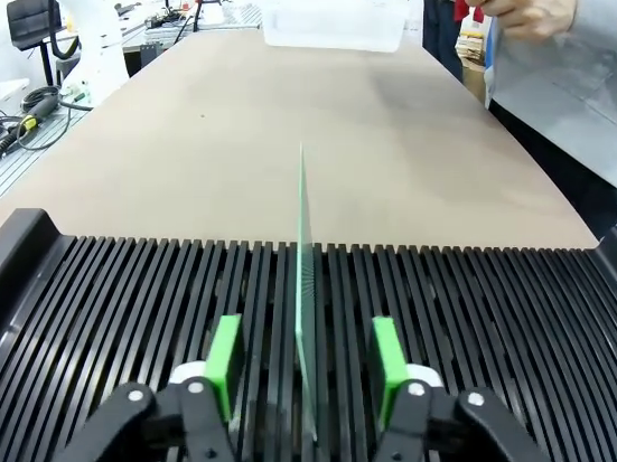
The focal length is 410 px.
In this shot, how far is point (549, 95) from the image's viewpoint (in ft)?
1.485

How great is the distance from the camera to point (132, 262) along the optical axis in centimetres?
23.4

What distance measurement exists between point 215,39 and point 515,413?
0.966m

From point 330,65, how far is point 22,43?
8.492 ft

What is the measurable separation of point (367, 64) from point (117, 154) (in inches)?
19.78

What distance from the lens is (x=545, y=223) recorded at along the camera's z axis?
1.048 feet

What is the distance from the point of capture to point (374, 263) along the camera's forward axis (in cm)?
25.0

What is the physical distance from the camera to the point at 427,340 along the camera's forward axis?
0.648 feet

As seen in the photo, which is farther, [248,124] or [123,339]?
[248,124]

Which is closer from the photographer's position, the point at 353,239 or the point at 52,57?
the point at 353,239

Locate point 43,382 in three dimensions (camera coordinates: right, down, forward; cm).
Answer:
(-13.4, 7.7, 16.1)

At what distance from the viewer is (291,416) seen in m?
0.163

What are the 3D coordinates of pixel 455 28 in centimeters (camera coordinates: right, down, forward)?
(99.0, -135.6, 232.2)

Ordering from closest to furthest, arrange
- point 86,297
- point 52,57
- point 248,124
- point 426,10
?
point 86,297 → point 248,124 → point 426,10 → point 52,57

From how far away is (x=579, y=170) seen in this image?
1.484ft

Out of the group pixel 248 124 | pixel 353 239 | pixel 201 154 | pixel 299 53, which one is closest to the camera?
pixel 353 239

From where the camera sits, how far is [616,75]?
362 millimetres

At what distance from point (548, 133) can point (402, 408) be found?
0.518 meters

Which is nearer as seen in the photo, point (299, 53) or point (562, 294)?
point (562, 294)

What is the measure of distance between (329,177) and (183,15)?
6.410 ft

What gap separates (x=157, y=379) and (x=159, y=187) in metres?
0.214

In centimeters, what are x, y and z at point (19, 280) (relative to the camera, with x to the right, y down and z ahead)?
(-18.1, 3.1, 20.3)

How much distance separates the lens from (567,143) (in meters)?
0.448
